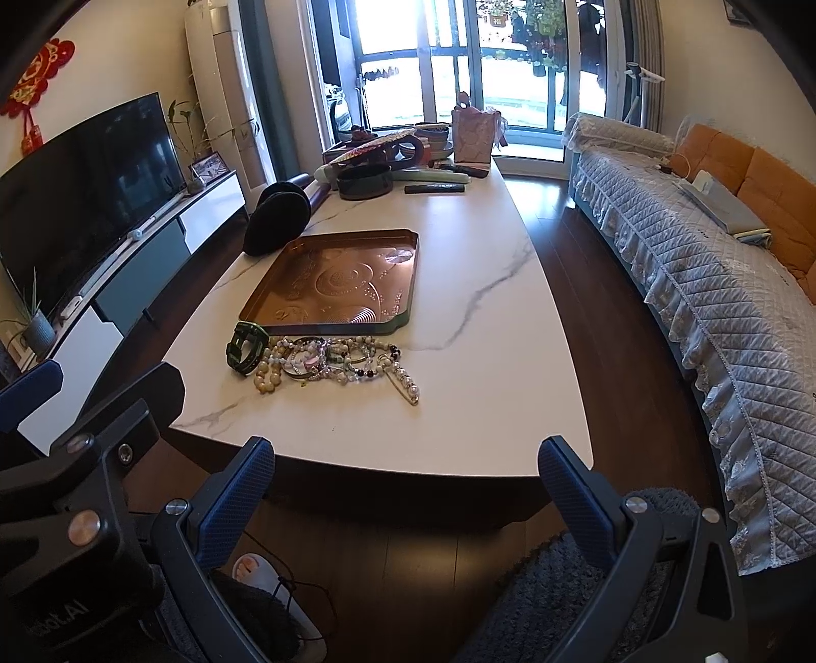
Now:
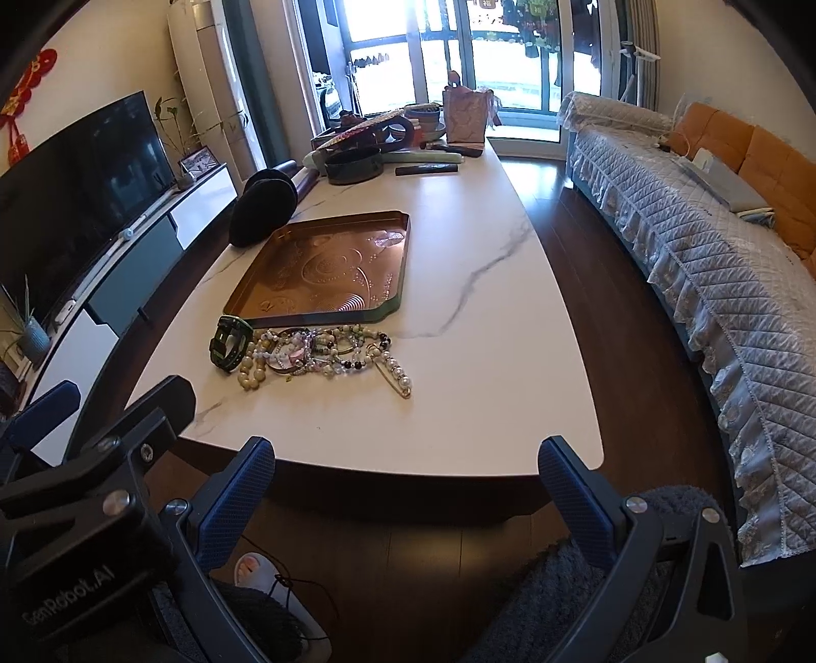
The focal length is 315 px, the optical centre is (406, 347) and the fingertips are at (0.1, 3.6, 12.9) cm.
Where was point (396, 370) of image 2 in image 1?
[405, 379]
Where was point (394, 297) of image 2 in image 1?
[404, 312]
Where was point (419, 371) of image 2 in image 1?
[427, 380]
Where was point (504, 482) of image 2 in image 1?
[505, 483]
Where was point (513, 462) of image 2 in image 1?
[514, 464]
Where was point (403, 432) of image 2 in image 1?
[411, 436]
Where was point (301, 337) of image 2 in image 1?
[316, 346]
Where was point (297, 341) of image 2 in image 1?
[312, 349]
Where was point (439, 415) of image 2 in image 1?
[444, 421]
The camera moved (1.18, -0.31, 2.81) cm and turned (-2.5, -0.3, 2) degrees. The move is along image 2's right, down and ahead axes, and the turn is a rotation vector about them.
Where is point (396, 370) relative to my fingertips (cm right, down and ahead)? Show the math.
Match in image 1: (405, 379)
Lens distortion: small
With the camera's turn undone = (405, 379) rotated by (2.5, 0.3, -2) degrees = (408, 365)
Disparity in x = 408 - 396 = 12 px
Pixels from centre = 408 - 406 = 2 px
Depth = (focal length · move right - pixels from centre · move ahead) / disparity = (315 · 1.18 - 2 · 2.81) / 12 = (371.7 - 5.62) / 12 = 366.08 / 12 = 30.5 cm
Right of the camera = (x - centre x) · depth / focal length = (396 - 406) · 30.5 / 315 = -1.0 cm
Down from the camera = (y - centre y) · depth / focal length = (370 - 347) · 30.5 / 315 = 2.2 cm
From the fingertips = (right, down, depth) - fingertips = (-1.0, 2.2, 30.5) - (0.1, 3.6, 12.9) = (-1.1, -1.4, 17.6) cm
Would closing now pinch that exact spot? no
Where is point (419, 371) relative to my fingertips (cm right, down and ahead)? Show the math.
Match in image 1: (427, 380)
Lens distortion: small
With the camera's turn undone = (427, 380) rotated by (2.5, 0.3, -2) degrees = (429, 365)
Disparity in x = 429 - 419 = 10 px
Pixels from centre = 429 - 406 = 23 px
Depth = (focal length · move right - pixels from centre · move ahead) / disparity = (315 · 1.18 - 23 · 2.81) / 10 = (371.7 - 64.63) / 10 = 307.07 / 10 = 30.7 cm
Right of the camera = (x - centre x) · depth / focal length = (419 - 406) · 30.7 / 315 = 1.3 cm
Down from the camera = (y - centre y) · depth / focal length = (371 - 347) · 30.7 / 315 = 2.3 cm
From the fingertips = (right, down, depth) - fingertips = (1.3, 2.3, 30.7) - (0.1, 3.6, 12.9) = (1.2, -1.3, 17.8) cm
Would closing now pinch that exact spot? no
